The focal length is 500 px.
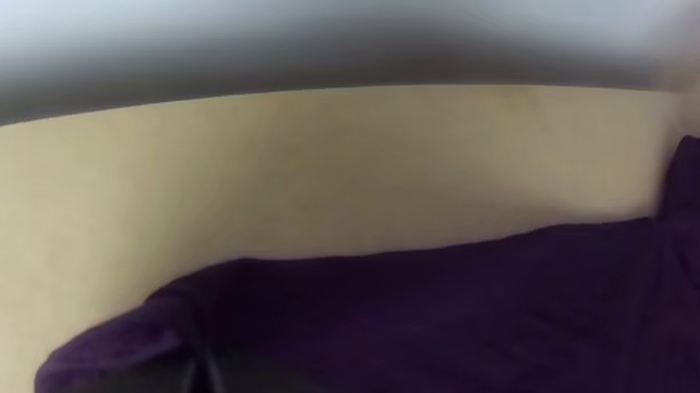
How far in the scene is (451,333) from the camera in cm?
21.7

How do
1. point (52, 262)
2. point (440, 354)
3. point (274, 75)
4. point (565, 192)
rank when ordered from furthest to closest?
point (274, 75) → point (565, 192) → point (440, 354) → point (52, 262)

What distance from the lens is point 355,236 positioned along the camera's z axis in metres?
0.225

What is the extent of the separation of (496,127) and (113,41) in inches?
9.90

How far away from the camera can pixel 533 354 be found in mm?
231

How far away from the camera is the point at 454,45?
1.435 feet

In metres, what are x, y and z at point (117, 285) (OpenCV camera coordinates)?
(-0.089, 0.035, 0.174)

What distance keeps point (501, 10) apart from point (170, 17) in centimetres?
28.8

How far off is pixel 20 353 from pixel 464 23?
0.407m

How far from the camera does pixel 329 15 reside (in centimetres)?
35.1

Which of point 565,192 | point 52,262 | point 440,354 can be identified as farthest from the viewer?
point 565,192

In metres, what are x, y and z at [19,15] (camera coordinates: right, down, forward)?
(-0.189, -0.115, 0.235)

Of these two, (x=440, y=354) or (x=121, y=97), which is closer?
(x=440, y=354)

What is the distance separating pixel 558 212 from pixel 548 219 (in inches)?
0.50

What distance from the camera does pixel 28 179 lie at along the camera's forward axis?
177 mm

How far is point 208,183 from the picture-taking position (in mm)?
209

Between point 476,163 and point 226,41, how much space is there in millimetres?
189

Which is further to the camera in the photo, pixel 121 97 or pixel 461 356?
pixel 121 97

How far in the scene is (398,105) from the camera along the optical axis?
0.904 feet

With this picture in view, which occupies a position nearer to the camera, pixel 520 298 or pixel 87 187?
pixel 87 187

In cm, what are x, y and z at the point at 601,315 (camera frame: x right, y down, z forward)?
(15.3, 6.4, 26.1)

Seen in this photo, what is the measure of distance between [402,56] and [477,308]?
0.863ft

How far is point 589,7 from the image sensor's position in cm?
45.7
